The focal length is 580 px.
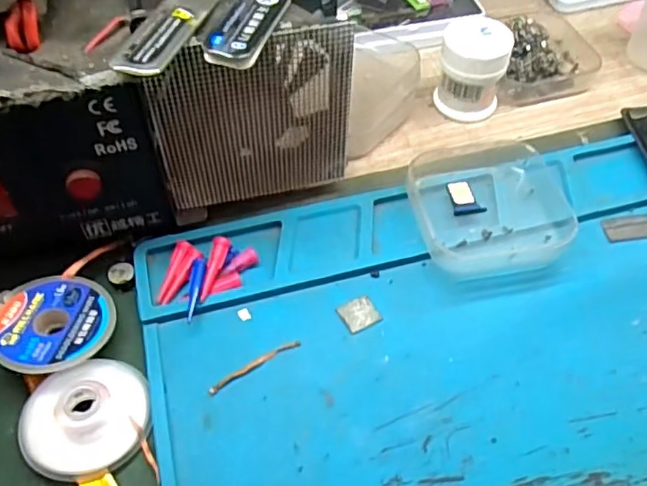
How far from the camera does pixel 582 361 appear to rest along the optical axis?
22.5cm

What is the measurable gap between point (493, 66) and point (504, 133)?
0.036 metres

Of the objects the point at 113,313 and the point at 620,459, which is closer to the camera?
the point at 620,459

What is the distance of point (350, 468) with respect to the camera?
201 millimetres

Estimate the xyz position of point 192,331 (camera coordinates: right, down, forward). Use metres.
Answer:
(-0.053, 0.036, 0.234)

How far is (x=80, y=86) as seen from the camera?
0.193m

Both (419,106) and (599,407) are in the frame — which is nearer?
(599,407)

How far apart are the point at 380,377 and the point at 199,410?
0.068m

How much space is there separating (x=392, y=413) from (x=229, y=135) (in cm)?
12.8

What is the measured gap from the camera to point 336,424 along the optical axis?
210 mm

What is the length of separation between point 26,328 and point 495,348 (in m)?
0.180

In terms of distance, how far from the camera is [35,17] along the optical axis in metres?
0.204

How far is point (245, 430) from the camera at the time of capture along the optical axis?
8.26 inches

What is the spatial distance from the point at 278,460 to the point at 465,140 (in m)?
0.188

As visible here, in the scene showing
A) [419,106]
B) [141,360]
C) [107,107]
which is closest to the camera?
[107,107]

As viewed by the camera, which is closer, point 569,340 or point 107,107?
point 107,107

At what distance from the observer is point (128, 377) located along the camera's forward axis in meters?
0.218

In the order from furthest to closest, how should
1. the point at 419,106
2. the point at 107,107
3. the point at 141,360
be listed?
the point at 419,106
the point at 141,360
the point at 107,107

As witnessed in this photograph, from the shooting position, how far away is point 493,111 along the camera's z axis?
31.9 centimetres

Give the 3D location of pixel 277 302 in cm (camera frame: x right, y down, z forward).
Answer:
(-1.9, 2.5, 24.2)

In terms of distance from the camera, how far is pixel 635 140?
292 millimetres

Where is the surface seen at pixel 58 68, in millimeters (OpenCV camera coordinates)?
(-90, -59, 198)

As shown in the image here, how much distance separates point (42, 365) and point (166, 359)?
0.142 feet
